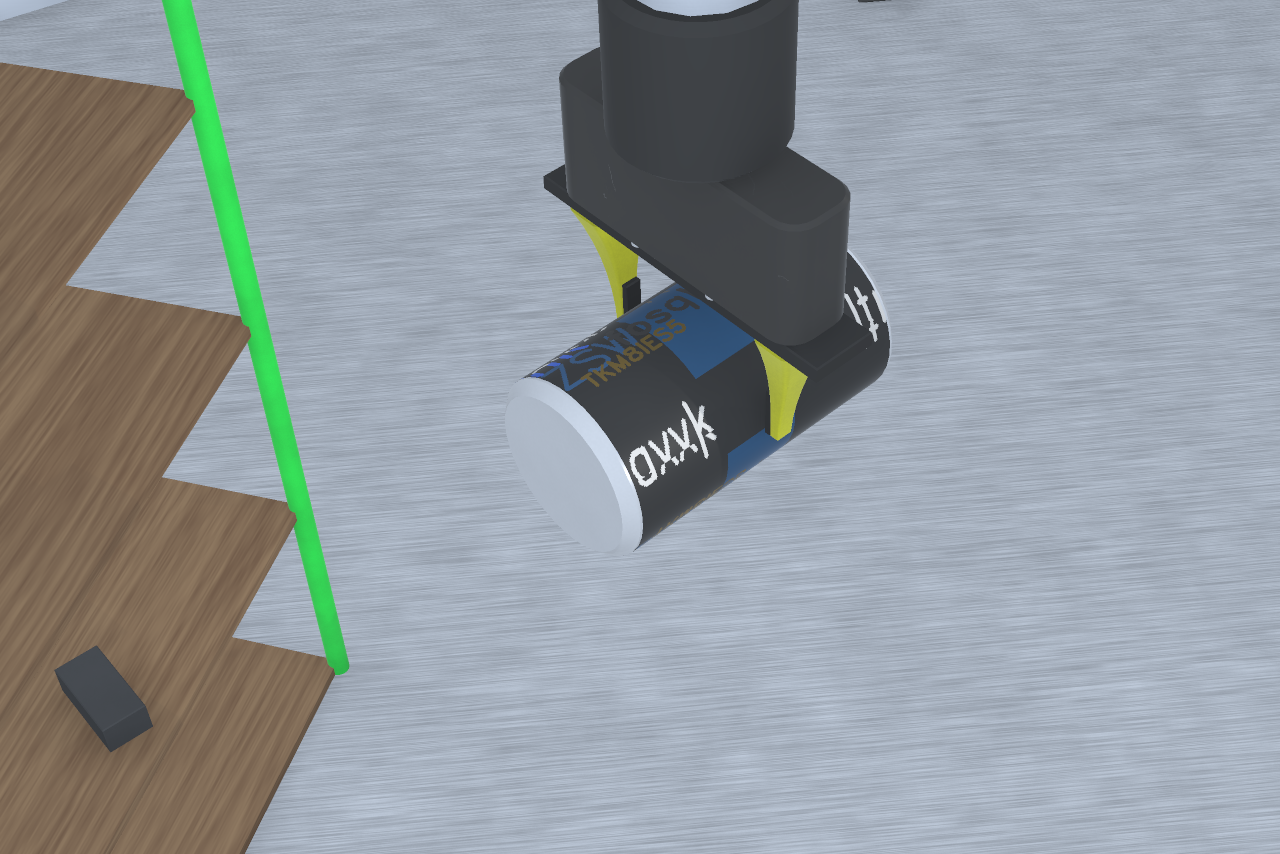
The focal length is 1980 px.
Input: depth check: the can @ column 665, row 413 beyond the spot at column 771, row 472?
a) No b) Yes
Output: a
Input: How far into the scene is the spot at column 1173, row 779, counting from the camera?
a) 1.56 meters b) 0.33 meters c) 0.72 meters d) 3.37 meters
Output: a
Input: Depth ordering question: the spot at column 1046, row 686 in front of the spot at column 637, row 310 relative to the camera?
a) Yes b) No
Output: b
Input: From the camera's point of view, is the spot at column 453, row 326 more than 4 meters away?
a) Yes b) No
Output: b
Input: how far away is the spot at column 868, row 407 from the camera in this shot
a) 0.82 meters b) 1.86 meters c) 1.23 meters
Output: b
